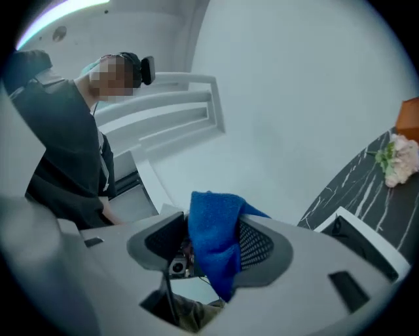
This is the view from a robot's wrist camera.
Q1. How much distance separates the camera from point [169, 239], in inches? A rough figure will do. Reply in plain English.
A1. Maybe 3 inches.

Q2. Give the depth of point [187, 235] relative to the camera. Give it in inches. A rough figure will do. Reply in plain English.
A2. Around 4 inches.

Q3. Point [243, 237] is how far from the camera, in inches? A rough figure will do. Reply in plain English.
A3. It's 3 inches away.

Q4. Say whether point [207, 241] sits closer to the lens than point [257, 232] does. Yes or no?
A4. no

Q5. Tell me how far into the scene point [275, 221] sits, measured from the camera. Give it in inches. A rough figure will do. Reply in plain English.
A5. Estimated at 2 inches.

